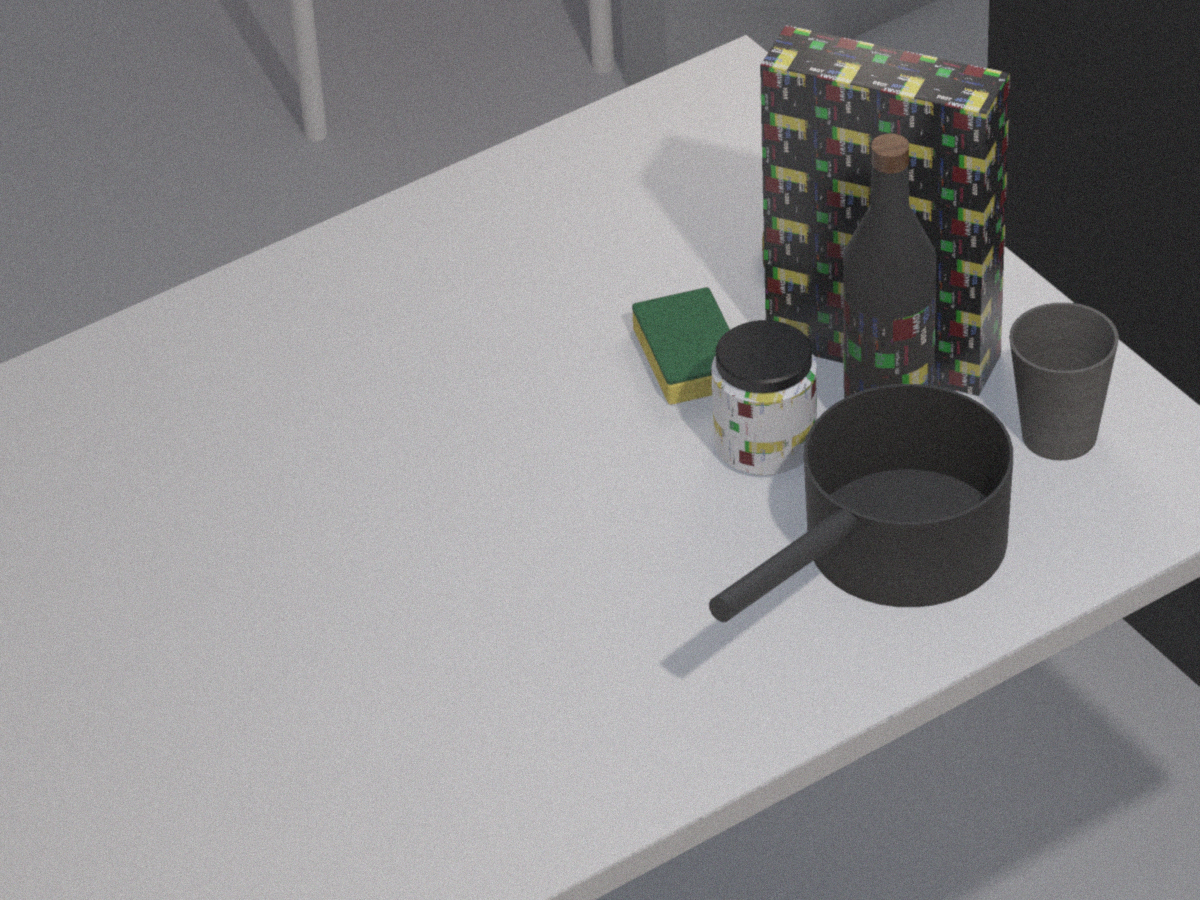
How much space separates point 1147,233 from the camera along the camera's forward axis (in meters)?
3.95

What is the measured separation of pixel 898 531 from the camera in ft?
10.45

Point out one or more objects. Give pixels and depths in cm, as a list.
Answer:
- sponge (680, 341): 345.8 cm
- box (833, 179): 333.9 cm

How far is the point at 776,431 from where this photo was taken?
131.10 inches

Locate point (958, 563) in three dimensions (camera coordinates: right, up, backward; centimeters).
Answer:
(28.9, -9.1, -322.2)

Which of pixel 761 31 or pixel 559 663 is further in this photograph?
pixel 761 31

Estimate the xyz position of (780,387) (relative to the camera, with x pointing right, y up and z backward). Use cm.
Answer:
(14.9, 5.2, -330.3)

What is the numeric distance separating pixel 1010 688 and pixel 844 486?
0.95 m

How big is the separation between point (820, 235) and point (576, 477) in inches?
11.44

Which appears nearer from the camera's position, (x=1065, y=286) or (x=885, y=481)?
(x=885, y=481)

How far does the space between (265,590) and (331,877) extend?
12.81 inches

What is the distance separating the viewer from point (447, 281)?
357.8 centimetres

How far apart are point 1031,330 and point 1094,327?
5.2 centimetres

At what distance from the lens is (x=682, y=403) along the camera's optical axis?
344.2 cm

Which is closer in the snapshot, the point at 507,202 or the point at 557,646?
the point at 557,646

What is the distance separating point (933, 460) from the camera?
3.35 m

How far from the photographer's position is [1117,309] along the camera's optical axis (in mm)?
4059

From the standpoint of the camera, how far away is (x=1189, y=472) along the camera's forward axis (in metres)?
3.35
